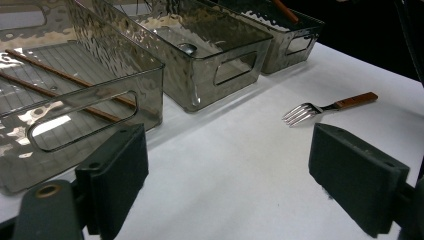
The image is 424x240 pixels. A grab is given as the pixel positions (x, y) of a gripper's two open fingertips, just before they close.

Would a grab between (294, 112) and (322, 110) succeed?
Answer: No

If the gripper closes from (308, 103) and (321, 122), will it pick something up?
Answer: Yes

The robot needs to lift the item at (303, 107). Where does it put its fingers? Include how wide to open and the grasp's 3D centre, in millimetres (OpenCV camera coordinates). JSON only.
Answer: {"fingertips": [[301, 101], [317, 123]], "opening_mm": 50, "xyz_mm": [140, -12, 313]}

